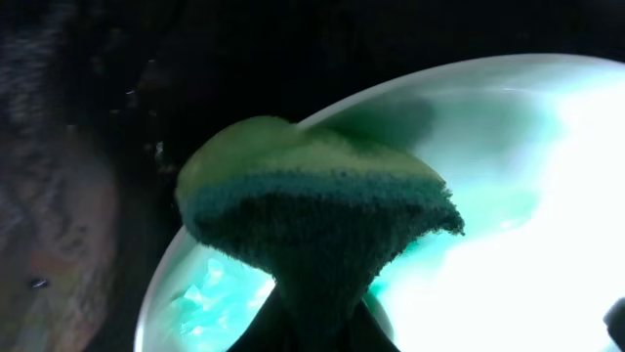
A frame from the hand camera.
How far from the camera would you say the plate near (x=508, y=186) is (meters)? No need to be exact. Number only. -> 0.10
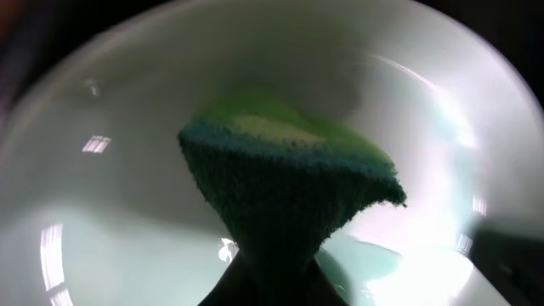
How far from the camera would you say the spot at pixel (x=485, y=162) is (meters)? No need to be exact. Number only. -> 0.10
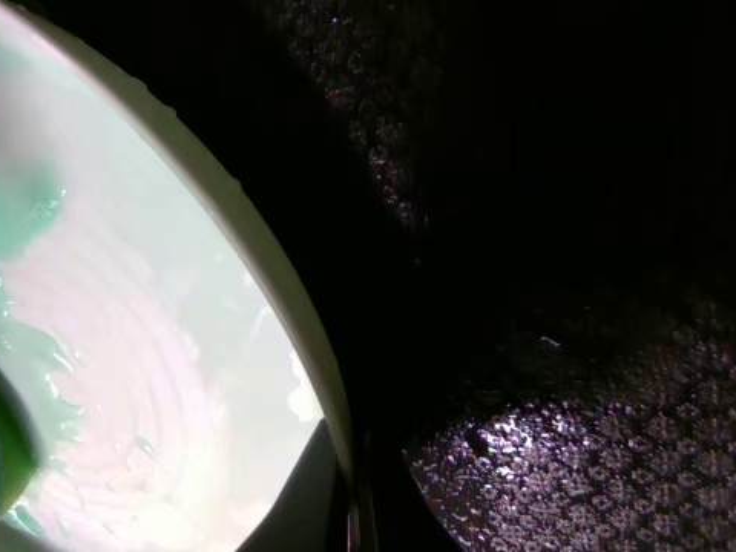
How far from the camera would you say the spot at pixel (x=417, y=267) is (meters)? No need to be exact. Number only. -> 0.08
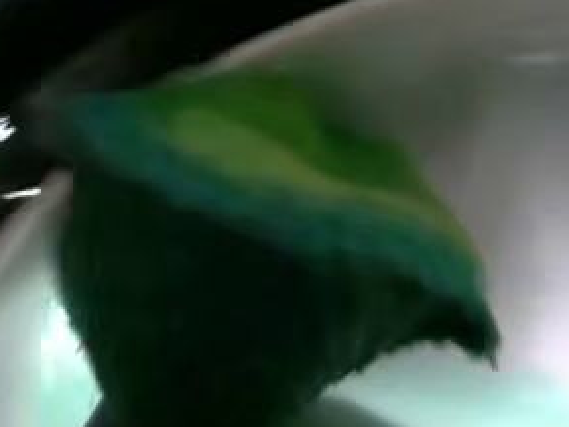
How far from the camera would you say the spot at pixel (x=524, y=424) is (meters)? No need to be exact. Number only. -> 0.12
